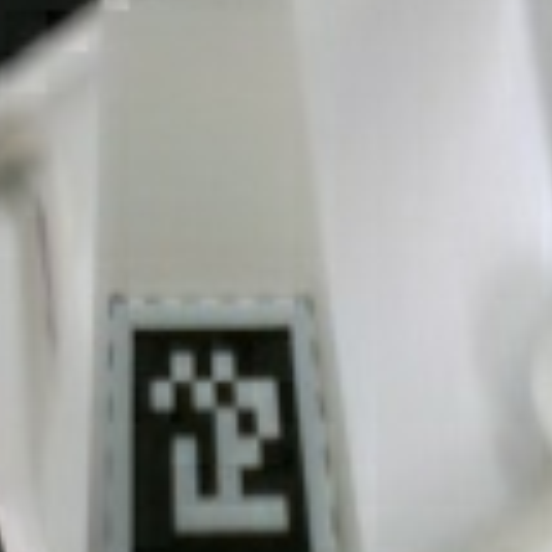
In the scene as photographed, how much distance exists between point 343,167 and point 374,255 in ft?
0.066

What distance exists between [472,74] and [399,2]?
0.028 meters

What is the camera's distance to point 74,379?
0.267 metres

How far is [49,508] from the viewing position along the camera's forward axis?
269mm

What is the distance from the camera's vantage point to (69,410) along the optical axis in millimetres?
268

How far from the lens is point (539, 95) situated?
288 mm

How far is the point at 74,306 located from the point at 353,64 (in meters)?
0.102

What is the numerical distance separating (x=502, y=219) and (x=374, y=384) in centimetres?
5.3

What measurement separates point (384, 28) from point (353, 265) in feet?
0.147

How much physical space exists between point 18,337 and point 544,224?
20.2cm

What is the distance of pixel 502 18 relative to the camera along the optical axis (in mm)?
284

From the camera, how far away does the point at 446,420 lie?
0.292m

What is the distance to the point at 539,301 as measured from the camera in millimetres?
294

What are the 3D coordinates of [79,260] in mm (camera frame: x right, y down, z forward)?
(-64, -3, 264)

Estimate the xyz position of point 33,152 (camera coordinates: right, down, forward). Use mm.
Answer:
(-78, -23, 258)

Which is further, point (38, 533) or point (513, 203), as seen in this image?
point (513, 203)

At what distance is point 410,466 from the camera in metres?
0.291

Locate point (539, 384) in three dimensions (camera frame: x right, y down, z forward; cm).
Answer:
(9.0, 2.1, 29.3)

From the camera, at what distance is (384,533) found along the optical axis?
29.2 centimetres
